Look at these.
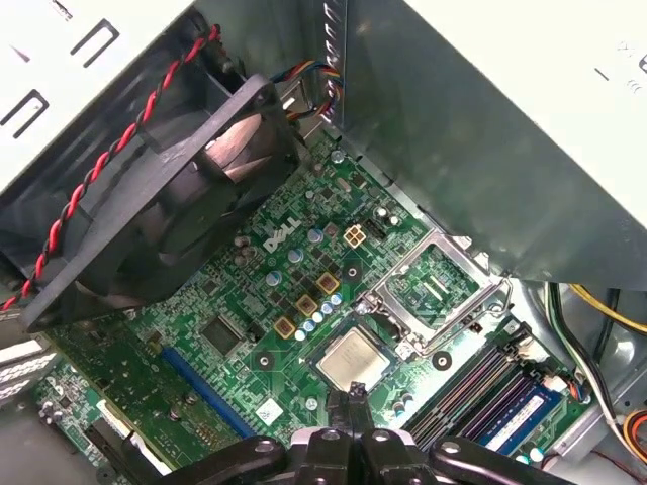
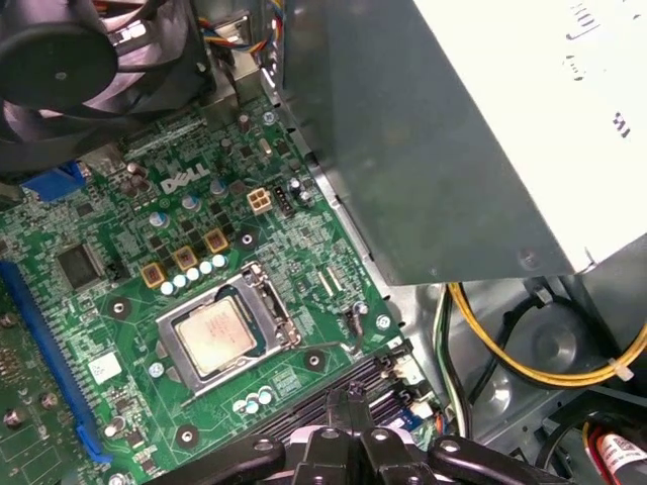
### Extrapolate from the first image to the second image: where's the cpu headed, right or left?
left

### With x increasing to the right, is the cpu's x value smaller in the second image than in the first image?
yes

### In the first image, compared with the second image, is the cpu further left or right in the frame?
right

